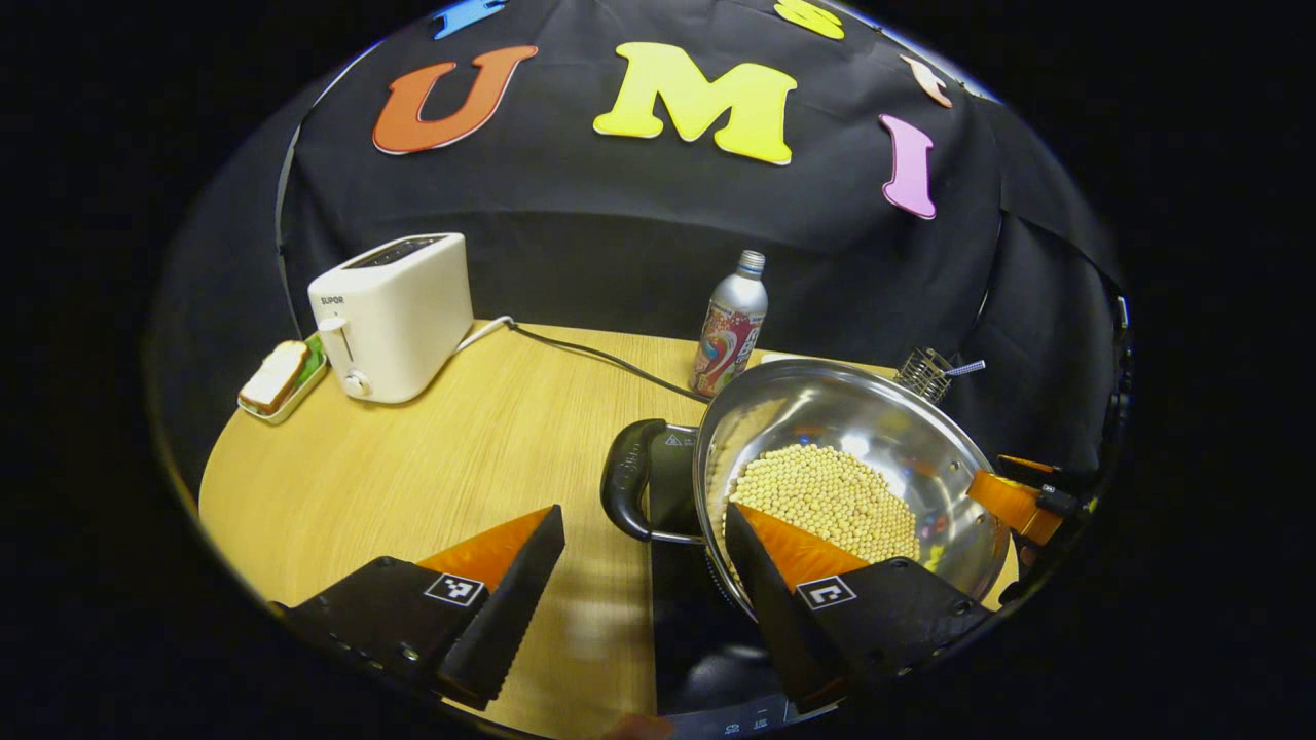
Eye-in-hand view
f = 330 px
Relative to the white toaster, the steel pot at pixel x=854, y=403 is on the right in the image.
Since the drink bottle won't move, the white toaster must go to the right in the image to meet it.
